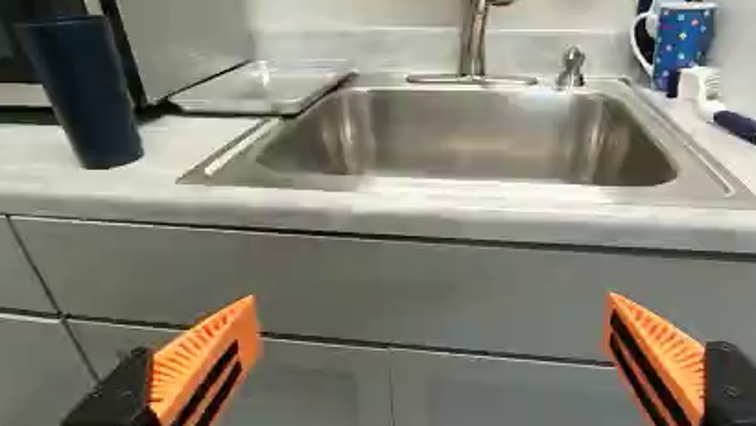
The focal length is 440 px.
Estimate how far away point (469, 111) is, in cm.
80.0
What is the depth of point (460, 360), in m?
0.503
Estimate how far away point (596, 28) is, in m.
0.842
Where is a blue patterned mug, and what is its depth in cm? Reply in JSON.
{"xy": [683, 24], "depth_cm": 68.8}
